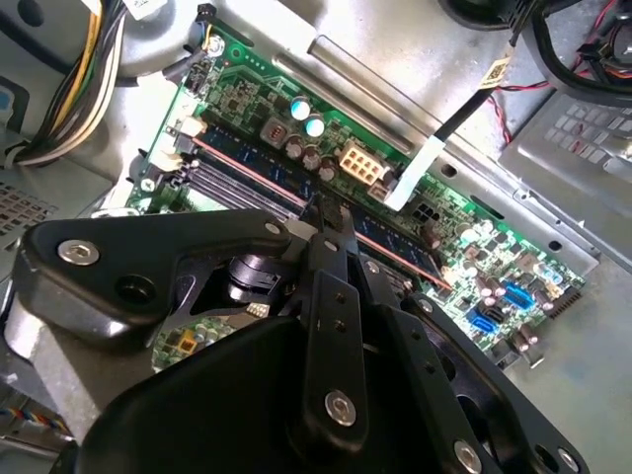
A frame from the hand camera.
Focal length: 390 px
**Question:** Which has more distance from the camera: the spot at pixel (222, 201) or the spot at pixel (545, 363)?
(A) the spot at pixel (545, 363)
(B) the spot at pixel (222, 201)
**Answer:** (A)

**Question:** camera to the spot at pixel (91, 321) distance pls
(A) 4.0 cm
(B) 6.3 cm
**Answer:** (B)

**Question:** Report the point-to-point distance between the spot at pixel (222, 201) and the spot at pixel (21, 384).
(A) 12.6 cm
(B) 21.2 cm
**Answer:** (A)

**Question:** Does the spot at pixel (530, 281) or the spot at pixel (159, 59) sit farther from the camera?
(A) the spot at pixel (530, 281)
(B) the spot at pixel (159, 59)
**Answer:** (A)

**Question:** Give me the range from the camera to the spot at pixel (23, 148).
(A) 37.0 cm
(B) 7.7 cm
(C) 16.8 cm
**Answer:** (C)

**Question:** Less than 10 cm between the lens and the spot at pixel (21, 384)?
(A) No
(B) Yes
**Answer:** (B)

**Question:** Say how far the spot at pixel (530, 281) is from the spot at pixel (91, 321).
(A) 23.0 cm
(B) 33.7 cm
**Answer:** (A)

